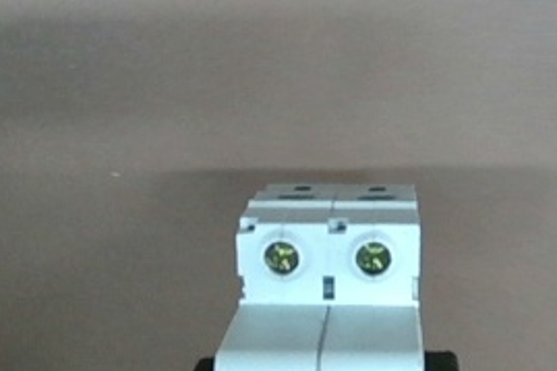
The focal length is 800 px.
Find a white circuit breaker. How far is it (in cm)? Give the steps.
Pixel: (319, 359)
Endpoints: (216, 369), (423, 369)
Span in pixels = 423 − 216 = 207 px
Actual span ≈ 3.7 cm
Distance from the camera = focal length × actual span ÷ span in pixels = 800 × 3.7 ÷ 207 = 14.3 cm
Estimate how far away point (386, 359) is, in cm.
14.2
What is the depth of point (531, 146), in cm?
21.9
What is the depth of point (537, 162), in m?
0.22
